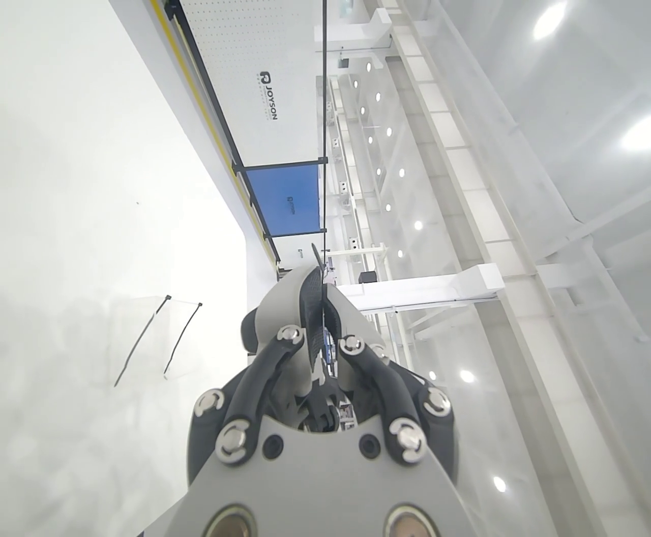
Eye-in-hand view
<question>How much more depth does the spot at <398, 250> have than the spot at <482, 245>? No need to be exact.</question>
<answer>2.1 m</answer>
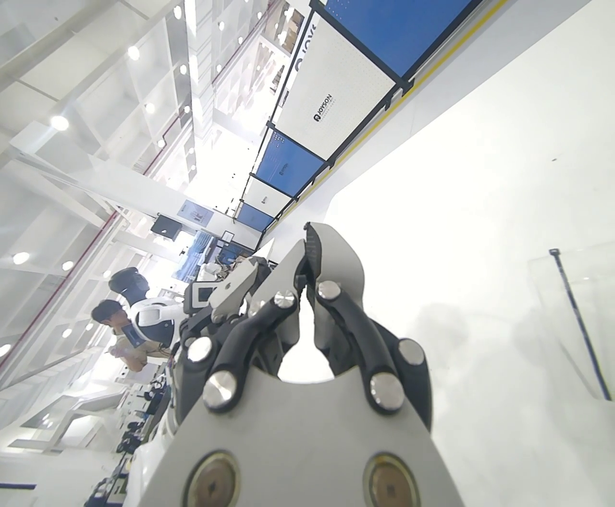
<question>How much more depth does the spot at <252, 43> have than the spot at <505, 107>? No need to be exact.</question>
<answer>4.7 m</answer>
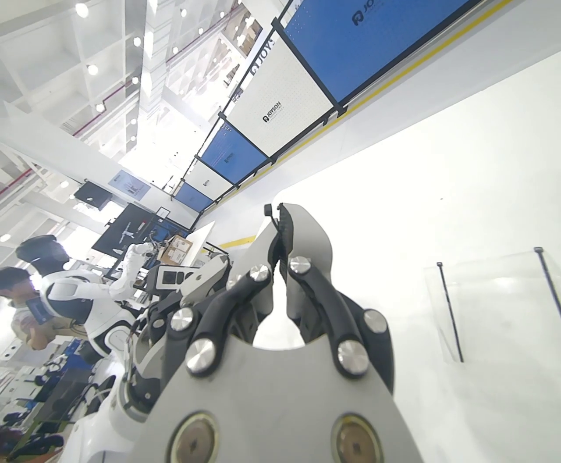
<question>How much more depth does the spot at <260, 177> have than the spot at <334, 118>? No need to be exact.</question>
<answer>0.8 m</answer>
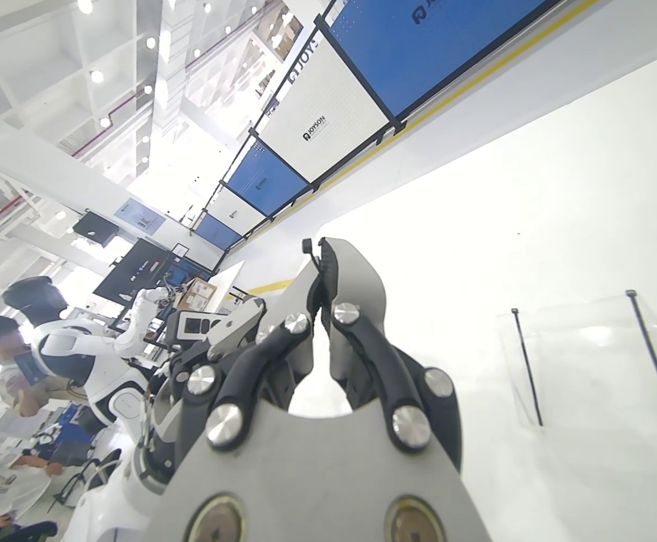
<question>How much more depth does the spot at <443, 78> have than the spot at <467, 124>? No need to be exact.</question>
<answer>0.3 m</answer>
